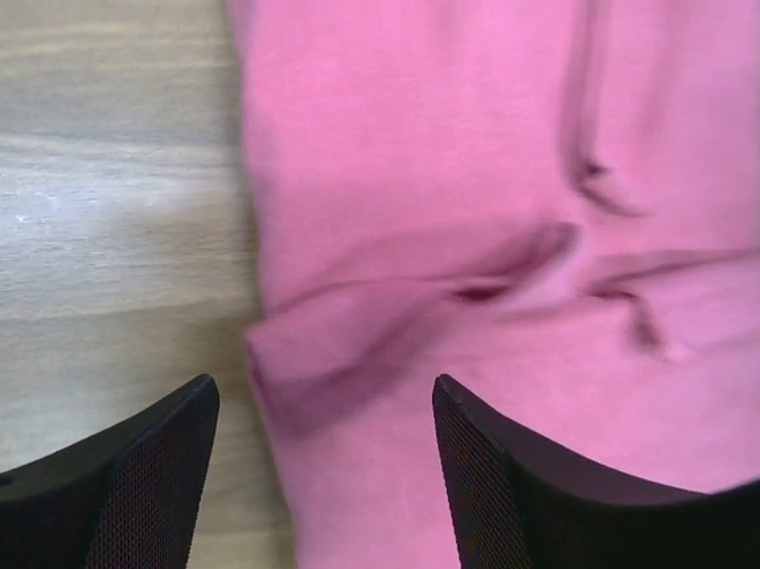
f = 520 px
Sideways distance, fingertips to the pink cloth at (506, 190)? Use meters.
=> right by 0.068
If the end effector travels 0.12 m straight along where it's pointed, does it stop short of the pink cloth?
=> no
